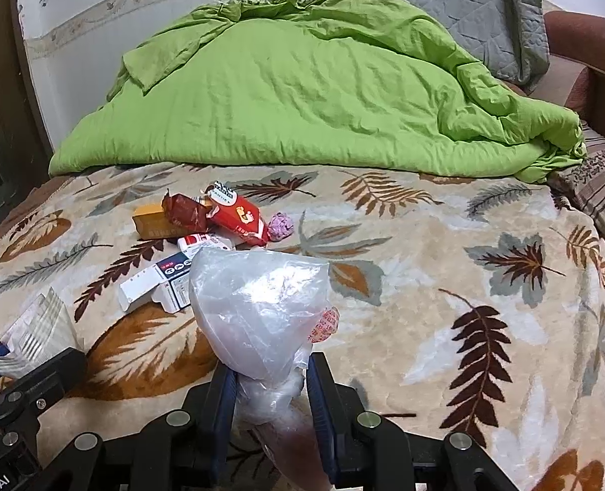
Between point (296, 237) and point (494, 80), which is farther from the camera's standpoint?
point (494, 80)

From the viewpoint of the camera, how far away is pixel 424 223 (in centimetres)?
35.0

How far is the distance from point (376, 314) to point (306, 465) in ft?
0.571

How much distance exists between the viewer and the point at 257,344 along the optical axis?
0.308ft

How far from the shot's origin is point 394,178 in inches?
19.62

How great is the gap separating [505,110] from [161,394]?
0.732m

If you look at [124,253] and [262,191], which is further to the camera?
[262,191]

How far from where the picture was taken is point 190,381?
200 millimetres

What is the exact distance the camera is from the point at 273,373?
0.094 meters

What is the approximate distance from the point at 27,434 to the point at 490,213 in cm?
53.9

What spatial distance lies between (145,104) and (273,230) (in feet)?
1.595

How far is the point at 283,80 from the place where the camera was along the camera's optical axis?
1.914 feet

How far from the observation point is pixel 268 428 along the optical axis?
97 mm

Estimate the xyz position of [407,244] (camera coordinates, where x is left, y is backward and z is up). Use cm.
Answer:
(-11.7, -32.9, 0.3)

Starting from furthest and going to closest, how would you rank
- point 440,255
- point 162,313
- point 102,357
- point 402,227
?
1. point 402,227
2. point 440,255
3. point 162,313
4. point 102,357

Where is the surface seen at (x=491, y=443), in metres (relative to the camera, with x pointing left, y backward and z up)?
(-0.135, -0.148, -0.128)

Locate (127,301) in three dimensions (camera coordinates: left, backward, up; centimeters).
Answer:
(15.3, -23.6, -4.7)

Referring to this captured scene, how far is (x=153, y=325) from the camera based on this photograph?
0.808ft

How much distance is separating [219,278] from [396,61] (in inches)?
27.56

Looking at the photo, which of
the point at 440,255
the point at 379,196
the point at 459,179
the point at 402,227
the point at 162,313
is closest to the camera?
the point at 162,313

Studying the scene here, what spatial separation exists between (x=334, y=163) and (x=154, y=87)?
44.2 cm

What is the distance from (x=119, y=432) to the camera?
0.521 ft
